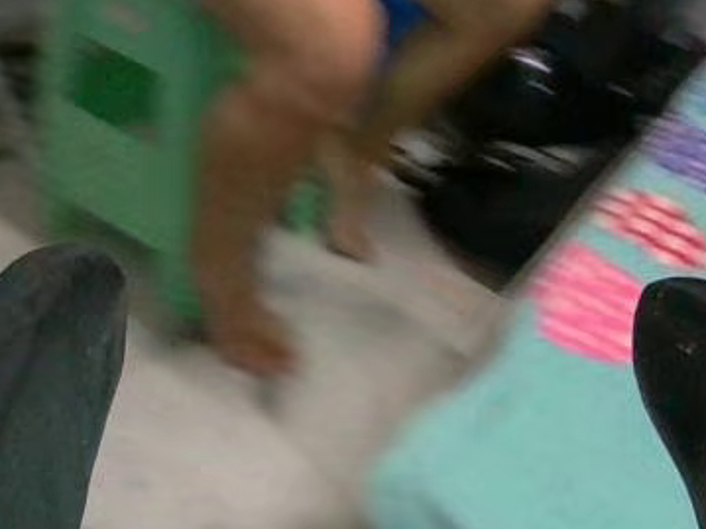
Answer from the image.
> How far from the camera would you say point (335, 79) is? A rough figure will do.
Maybe 78 centimetres.
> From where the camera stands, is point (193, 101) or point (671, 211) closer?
Going with point (671, 211).
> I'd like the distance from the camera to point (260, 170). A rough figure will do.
That's 86 centimetres.
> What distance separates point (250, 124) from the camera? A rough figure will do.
Roughly 82 centimetres from the viewpoint.
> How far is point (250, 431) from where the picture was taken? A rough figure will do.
Maybe 102 centimetres.
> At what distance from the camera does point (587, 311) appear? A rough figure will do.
Around 61 centimetres.
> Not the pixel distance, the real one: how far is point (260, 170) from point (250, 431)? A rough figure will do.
Close to 35 centimetres.
